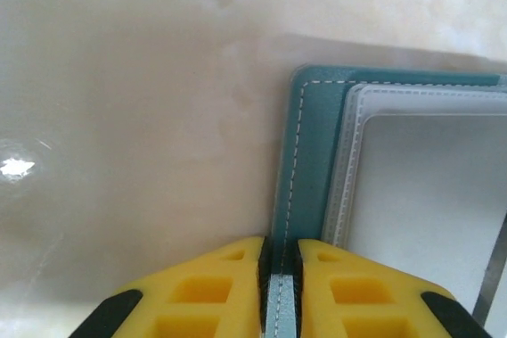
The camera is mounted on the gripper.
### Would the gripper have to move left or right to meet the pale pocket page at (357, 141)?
Right, I think.

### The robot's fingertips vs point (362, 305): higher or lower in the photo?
The robot's fingertips are higher in the photo.

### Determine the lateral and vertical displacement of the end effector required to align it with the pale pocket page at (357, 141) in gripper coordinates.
It's 1.9 centimetres to the right and 3.0 centimetres up.

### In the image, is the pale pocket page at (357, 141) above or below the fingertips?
In the image, the pale pocket page at (357, 141) is above the fingertips.

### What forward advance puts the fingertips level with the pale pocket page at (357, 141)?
That'd be 0.8 centimetres.

